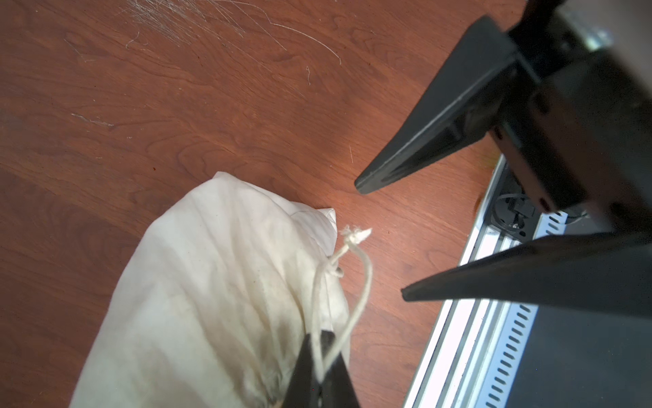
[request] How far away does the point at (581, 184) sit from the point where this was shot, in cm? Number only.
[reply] 8.5
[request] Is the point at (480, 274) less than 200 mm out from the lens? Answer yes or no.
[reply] yes
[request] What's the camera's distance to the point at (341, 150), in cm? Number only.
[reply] 32.7
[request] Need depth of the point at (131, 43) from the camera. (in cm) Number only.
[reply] 31.3
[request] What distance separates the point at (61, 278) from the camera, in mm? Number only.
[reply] 278
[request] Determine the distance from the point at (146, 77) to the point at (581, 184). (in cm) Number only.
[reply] 43.5
